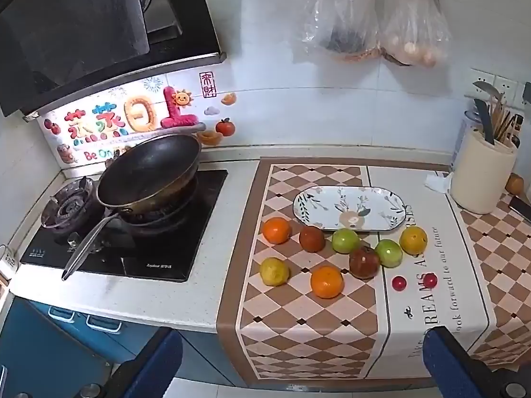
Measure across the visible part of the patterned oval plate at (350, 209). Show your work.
Physical size ~ 28.8 cm
Edges: (292, 205), (407, 211)
Apparent size = sqrt((407 - 292)**2 + (211 - 205)**2) = 115 px
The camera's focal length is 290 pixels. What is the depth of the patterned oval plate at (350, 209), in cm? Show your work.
Depth = focal length * physical size / apparent size = 290 * 28.8 / 115 = 72.6 cm
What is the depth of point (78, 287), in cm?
59.7
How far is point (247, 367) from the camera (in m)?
0.66
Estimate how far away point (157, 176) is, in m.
0.76
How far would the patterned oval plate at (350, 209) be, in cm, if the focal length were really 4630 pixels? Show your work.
Depth = focal length * physical size / apparent size = 4630 * 28.8 / 115 = 1159.5 cm
